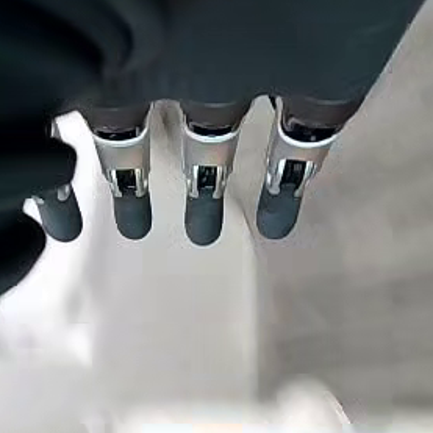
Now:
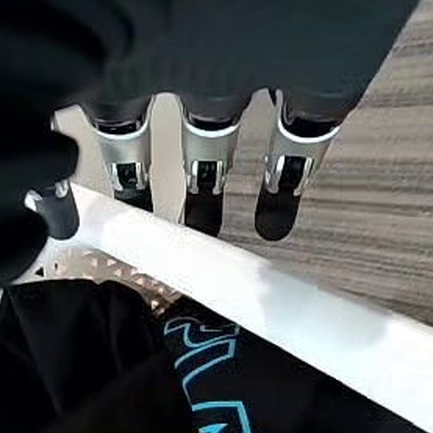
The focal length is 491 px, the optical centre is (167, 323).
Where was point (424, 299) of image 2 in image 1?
out of view
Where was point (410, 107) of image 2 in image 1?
out of view
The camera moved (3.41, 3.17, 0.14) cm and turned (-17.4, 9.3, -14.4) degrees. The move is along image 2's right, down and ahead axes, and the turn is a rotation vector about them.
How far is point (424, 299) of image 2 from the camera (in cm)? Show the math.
Same point in image 1: out of view, so can't triangulate
Depth by eye ≈ 58.9 cm
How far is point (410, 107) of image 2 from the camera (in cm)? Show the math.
Same point in image 1: out of view, so can't triangulate
Depth by eye ≈ 62.5 cm
